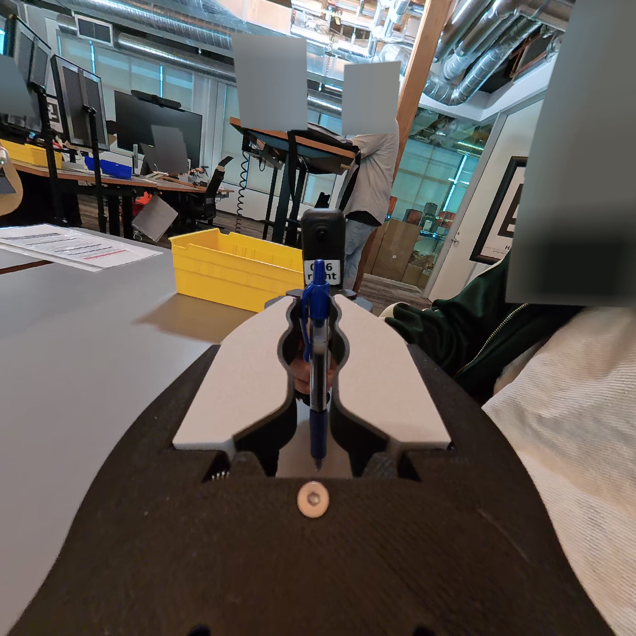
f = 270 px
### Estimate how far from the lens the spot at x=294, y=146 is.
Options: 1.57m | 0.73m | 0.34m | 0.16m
1.57m

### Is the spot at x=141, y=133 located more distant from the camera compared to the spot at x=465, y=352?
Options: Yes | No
Yes

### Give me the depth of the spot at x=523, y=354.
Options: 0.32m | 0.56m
0.32m

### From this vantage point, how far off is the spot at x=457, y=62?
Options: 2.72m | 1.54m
2.72m

